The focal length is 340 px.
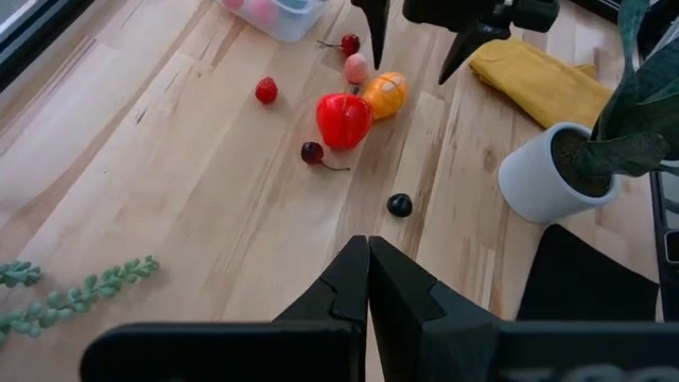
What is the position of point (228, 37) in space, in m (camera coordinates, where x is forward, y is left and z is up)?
(0.382, 0.126, 0.175)

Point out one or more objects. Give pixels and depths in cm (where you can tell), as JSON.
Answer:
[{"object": "dark cherry", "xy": [313, 152], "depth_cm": 33.9}, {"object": "tupperware", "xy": [274, 14]}, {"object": "small red berry", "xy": [266, 90], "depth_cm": 35.0}]

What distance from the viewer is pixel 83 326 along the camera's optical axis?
254 millimetres

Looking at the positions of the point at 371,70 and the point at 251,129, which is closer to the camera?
the point at 251,129

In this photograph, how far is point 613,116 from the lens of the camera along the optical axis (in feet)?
0.958

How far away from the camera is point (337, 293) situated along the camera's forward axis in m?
0.068

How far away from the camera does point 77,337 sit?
0.251 meters

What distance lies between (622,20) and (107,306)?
1.469ft

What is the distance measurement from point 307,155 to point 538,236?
0.283m

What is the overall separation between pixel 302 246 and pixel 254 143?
0.115m

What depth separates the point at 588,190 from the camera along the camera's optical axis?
1.128 ft

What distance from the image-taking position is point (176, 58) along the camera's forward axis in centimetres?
35.6

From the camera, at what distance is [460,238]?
36.9 cm

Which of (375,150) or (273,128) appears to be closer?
(273,128)

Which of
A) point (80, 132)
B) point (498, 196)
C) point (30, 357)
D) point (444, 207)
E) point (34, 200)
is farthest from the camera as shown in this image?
point (498, 196)

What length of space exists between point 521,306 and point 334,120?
0.272m

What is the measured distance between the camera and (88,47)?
0.334 m

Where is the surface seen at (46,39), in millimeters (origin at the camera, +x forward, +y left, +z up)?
(323, 281, 146)
